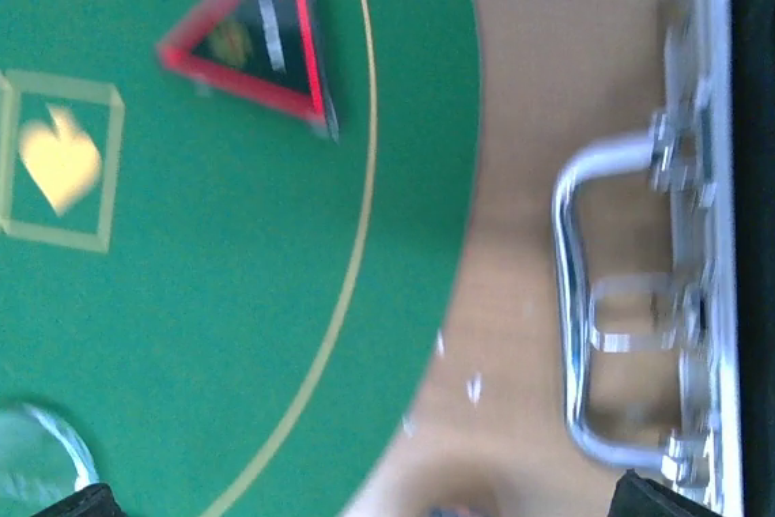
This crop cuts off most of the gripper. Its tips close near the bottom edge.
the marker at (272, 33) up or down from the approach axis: up
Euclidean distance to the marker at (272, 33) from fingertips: 0.156 metres
